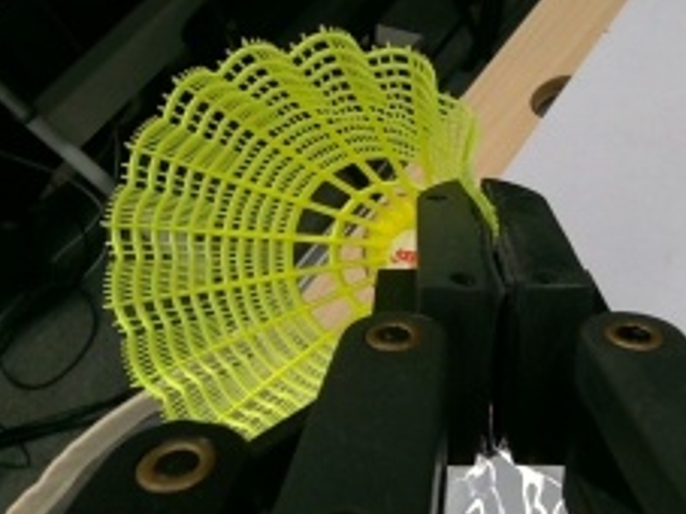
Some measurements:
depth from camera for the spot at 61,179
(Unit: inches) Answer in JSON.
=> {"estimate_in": 72.4}
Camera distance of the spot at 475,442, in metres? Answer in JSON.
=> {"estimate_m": 0.086}
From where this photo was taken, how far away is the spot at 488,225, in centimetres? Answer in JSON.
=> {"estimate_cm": 11.1}
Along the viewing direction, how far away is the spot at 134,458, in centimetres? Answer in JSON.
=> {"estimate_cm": 6.4}
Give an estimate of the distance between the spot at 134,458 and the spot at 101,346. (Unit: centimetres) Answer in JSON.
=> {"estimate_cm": 158.7}
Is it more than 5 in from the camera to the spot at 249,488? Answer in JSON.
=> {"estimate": false}
